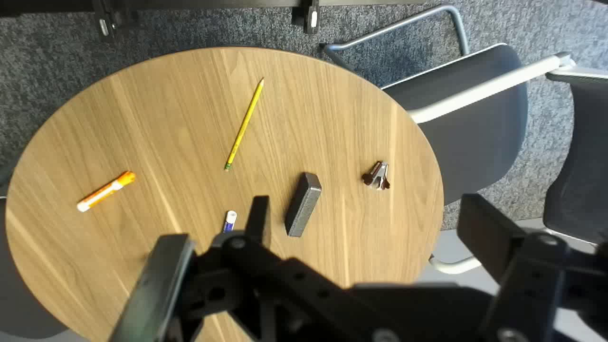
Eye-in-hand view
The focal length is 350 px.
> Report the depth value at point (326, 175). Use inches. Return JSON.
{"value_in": 27.5}
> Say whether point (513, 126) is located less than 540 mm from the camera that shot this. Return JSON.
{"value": false}
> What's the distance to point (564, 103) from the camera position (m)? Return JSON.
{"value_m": 1.677}
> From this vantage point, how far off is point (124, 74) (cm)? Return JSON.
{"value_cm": 52.6}
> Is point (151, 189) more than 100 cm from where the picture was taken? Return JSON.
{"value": false}
